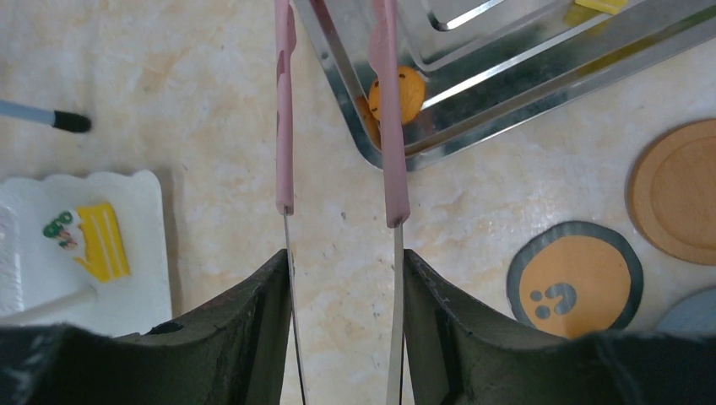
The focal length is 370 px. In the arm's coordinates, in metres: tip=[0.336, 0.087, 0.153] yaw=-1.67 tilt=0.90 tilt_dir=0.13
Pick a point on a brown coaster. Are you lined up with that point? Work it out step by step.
Brown coaster: at (679, 191)
Going straight down, the gripper lands at: (401, 230)
Gap right in the image ≈ 0.177 m
Gap up in the image ≈ 0.030 m
Image right, in the arm's axes = (cos(yaw), sin(yaw)) = (cos(-1.67), sin(-1.67)) = (-0.099, -0.995)
Image up, in the arm's axes = (-sin(yaw), cos(yaw)) = (0.995, -0.099)
Move = gap right × image right + gap up × image up = 0.177 × (-0.099, -0.995) + 0.030 × (0.995, -0.099) = (0.012, -0.179) m
New position = tip + move = (0.336, 0.087) + (0.012, -0.179) = (0.348, -0.092) m
Length of the move = √(0.012² + (-0.179)²) = 0.179 m
Lined up (within 0.02 m)? 0.179 ≥ 0.02, so no
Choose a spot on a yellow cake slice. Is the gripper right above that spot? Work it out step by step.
Yellow cake slice: at (100, 240)
Going straight down, the gripper lands at: (401, 230)
Gap right in the image ≈ -0.276 m
Gap up in the image ≈ -0.015 m
Image right, in the arm's axes = (cos(yaw), sin(yaw)) = (cos(-1.67), sin(-1.67)) = (-0.099, -0.995)
Image up, in the arm's axes = (-sin(yaw), cos(yaw)) = (0.995, -0.099)
Move = gap right × image right + gap up × image up = -0.276 × (-0.099, -0.995) + (-0.015) × (0.995, -0.099) = (0.012, 0.276) m
New position = tip + move = (0.336, 0.087) + (0.012, 0.276) = (0.348, 0.363) m
Length of the move = √(0.012² + 0.276²) = 0.276 m
Lined up (within 0.02 m)? 0.276 ≥ 0.02, so no
